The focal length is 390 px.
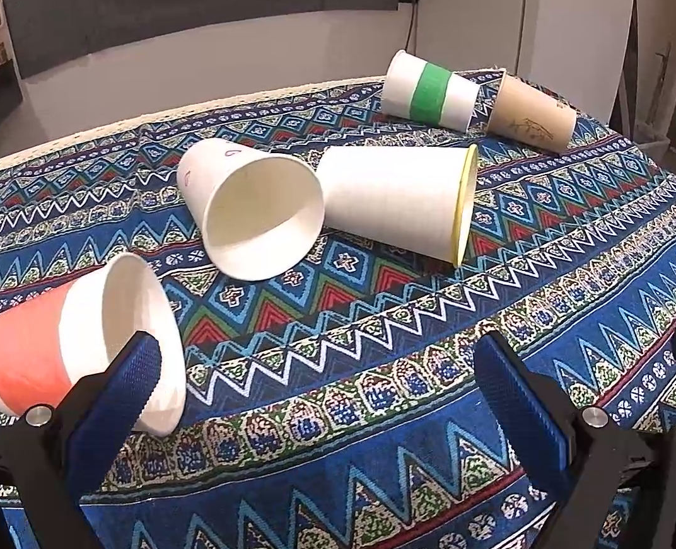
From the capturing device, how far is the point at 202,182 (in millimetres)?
196

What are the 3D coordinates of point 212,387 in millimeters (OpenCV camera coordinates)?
(-59, 55, 174)

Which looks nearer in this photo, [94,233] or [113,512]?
[113,512]

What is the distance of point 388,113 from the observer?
1.237 feet

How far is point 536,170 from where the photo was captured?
1.061ft

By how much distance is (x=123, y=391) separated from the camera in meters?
0.089

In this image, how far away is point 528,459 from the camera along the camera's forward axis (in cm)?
7.9

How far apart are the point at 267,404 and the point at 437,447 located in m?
0.080

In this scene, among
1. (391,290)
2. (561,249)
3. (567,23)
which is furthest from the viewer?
(567,23)

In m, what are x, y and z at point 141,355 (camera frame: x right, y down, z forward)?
(-0.056, 0.025, 0.101)

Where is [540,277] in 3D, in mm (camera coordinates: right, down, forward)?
(129, 5, 225)

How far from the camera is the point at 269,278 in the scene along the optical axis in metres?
0.228

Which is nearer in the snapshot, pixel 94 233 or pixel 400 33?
pixel 94 233

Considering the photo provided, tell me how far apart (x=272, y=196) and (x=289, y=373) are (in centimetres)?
10.3

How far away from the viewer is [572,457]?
0.064 meters

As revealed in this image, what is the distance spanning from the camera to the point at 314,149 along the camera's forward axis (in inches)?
13.03

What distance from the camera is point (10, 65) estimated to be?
0.663 meters

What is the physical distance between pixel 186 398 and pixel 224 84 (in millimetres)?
1049

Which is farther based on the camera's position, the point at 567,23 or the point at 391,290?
the point at 567,23

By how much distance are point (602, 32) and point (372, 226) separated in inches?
40.91

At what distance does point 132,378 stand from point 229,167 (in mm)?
121

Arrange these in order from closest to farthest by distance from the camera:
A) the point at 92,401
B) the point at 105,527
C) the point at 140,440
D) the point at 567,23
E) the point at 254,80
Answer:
the point at 92,401 → the point at 105,527 → the point at 140,440 → the point at 567,23 → the point at 254,80

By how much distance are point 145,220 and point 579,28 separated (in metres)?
1.022
